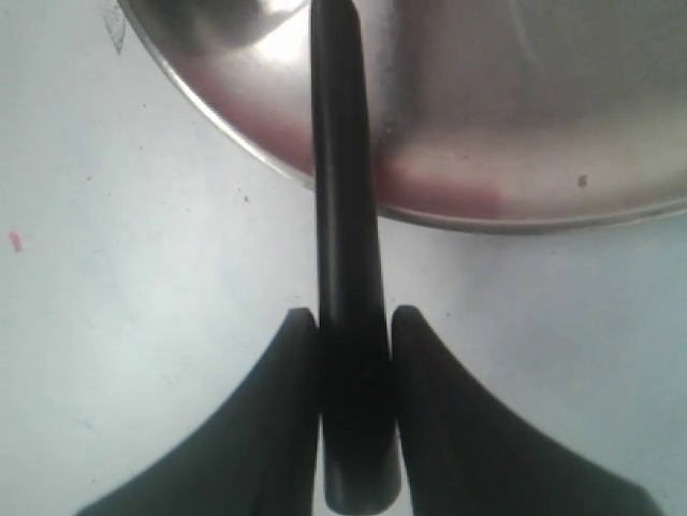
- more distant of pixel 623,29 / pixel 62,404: pixel 62,404
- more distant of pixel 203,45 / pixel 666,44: pixel 203,45
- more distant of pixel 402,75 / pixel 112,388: pixel 112,388
